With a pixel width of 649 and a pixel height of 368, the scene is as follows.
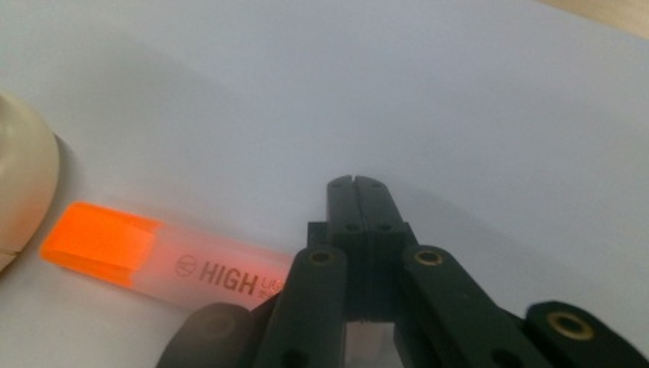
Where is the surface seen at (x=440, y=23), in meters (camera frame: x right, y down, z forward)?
(0.059, -0.081, 0.167)

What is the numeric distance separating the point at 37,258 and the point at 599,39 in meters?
0.26

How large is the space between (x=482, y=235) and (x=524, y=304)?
2.4 centimetres

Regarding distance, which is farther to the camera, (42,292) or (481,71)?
(481,71)

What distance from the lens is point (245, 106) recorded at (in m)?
0.15

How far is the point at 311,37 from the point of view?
172mm

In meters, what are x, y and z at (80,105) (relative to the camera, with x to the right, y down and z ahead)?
(-0.122, -0.039, 0.165)

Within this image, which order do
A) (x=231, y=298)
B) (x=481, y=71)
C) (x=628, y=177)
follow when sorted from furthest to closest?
(x=481, y=71) → (x=628, y=177) → (x=231, y=298)

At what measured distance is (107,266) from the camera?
0.359 ft

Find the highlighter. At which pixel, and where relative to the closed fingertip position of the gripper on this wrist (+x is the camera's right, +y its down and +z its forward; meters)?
(130, 256), offset (-0.072, 0.018, -0.003)

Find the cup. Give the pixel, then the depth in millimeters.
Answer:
[19,184], 118 millimeters

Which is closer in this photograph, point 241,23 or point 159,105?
point 159,105

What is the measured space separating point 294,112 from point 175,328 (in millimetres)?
96

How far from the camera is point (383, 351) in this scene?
83mm

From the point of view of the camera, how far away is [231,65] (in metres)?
0.17

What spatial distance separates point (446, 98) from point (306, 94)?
0.06m

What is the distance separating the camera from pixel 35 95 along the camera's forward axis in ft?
0.56

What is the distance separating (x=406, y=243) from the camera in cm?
7.6

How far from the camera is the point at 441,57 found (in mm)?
156
